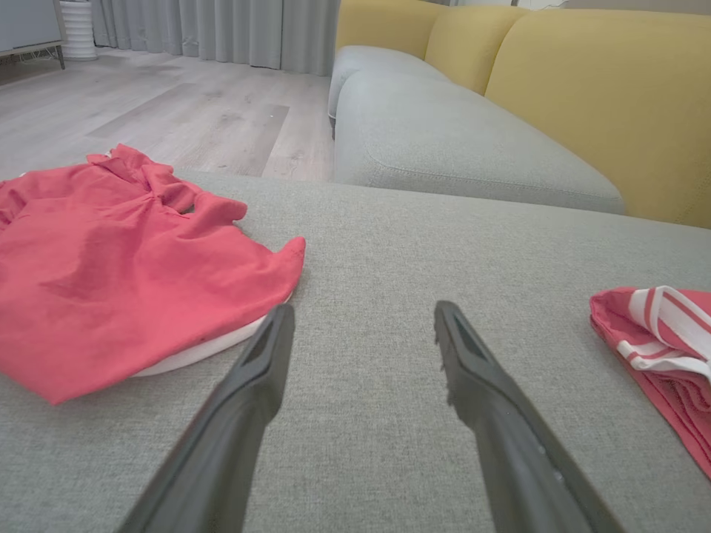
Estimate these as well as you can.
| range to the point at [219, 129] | 1.74 meters |
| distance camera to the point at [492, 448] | 0.07 meters |
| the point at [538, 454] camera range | 0.06 meters |
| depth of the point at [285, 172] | 1.42 meters |
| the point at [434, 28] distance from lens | 2.47 meters |
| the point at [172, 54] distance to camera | 3.38 meters |
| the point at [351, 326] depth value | 0.23 meters |
